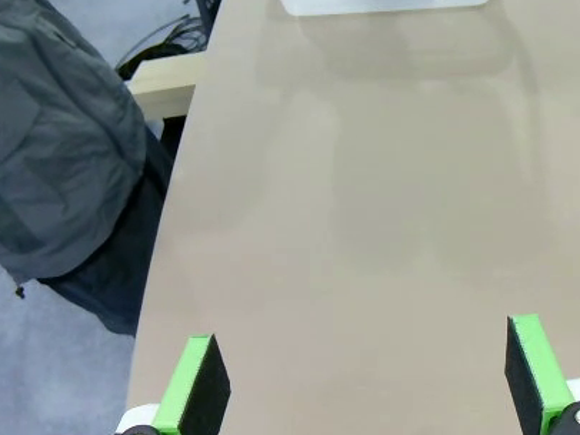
Prompt: How far back from the lens is the spot at (389, 84) in cm? Tell me briefly.
Response: The range from the camera to the spot at (389, 84) is 61.0 cm.

Prompt: Depth reading at the spot at (117, 387) in cm? Tell me briefly.
Response: Measured from the camera, the spot at (117, 387) is 155.2 cm away.

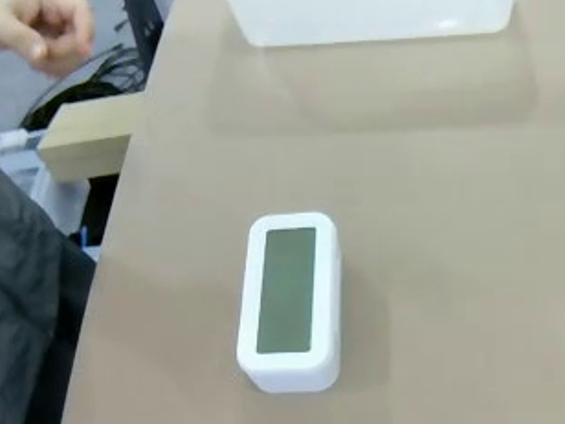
Prompt: How far back from the lens is the spot at (373, 267) in cm? Tell me briefly.
Response: The range from the camera to the spot at (373, 267) is 54.7 cm.

Prompt: Depth reading at the spot at (155, 331) in cm? Tell me briefly.
Response: Measured from the camera, the spot at (155, 331) is 55.3 cm away.

